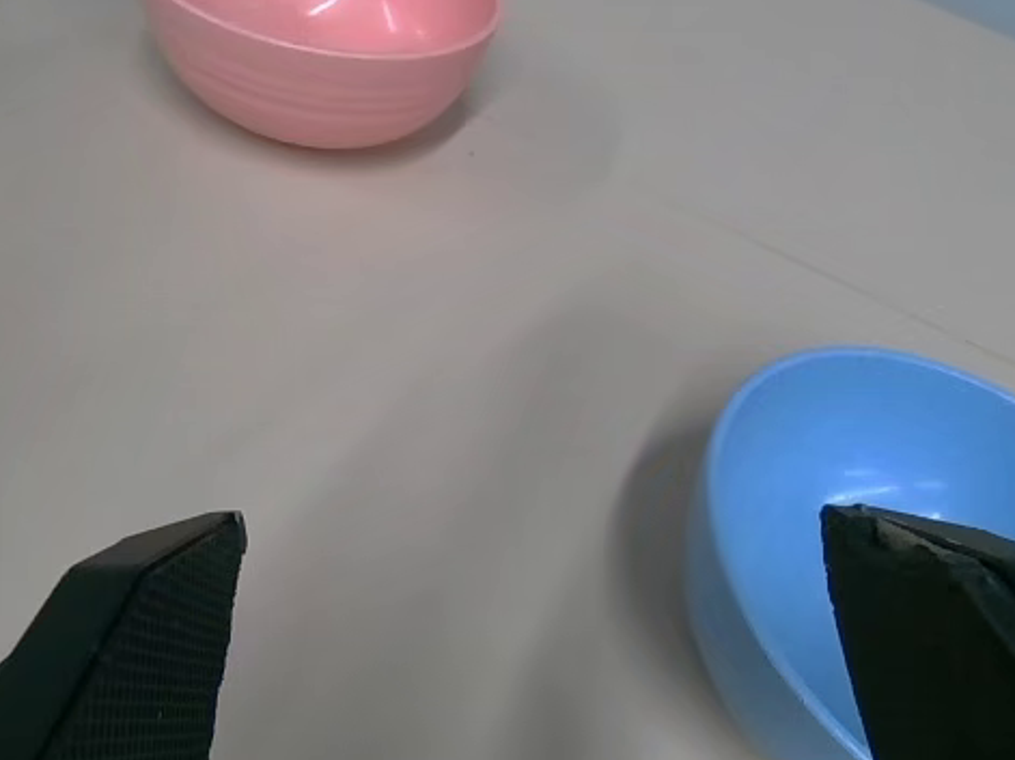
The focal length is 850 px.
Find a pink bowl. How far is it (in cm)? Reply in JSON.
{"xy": [315, 26], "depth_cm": 35.1}
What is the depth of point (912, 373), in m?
0.24
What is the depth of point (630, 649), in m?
0.21
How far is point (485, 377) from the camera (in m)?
0.27
